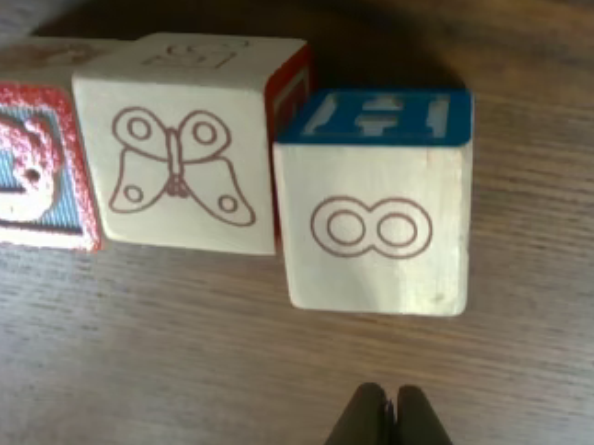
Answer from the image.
Input: Roughly how far is the spot at pixel [263, 444] from the spot at pixel [480, 74] in the actual scene?
Output: 117 mm.
Input: Depth estimate for the spot at pixel [252, 390], please.
Output: 161 mm.
Input: Is the spot at pixel [10, 13] in front of the spot at pixel [276, 416], as seen from the camera?
Output: Yep.
Input: Distance from camera: which is greater, the spot at pixel [319, 79] or the spot at pixel [504, 394]?
Output: The spot at pixel [504, 394].
Input: If I'm looking through this camera, how far away is the spot at pixel [480, 74]?
Output: 106 mm.
Input: Is the spot at pixel [263, 444] out past 90 mm from the camera?
Output: Yep.
